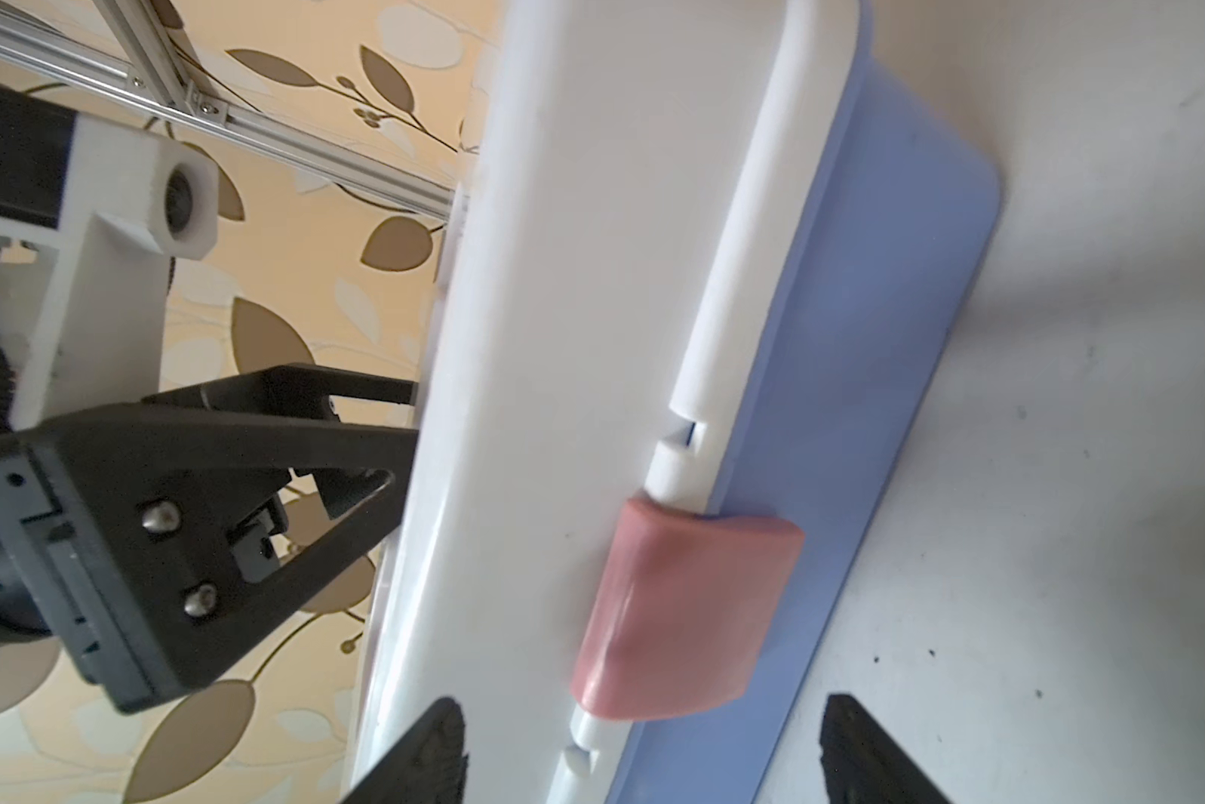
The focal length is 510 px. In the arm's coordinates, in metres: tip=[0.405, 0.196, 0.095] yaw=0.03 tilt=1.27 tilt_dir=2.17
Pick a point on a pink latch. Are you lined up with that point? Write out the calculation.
Pink latch: at (683, 615)
Spot straight below the gripper: (916, 717)
Offset right in the picture ≈ -0.009 m
Offset up in the picture ≈ 0.020 m
Picture right, in the arm's axes = (cos(yaw), sin(yaw)) = (cos(0.03), sin(0.03)) = (1.000, 0.030)
Picture up, in the arm's axes = (-sin(yaw), cos(yaw)) = (-0.030, 1.000)
Move = offset right × picture right + offset up × picture up = -0.009 × (1.000, 0.030) + 0.020 × (-0.030, 1.000) = (-0.010, 0.020) m
Goal = tip + move = (0.405, 0.196) + (-0.010, 0.020) = (0.395, 0.216) m
Distance to move = √((-0.010)² + 0.020²) = 0.022 m
Lined up (within 0.02 m)? 0.022 ≥ 0.02, so no
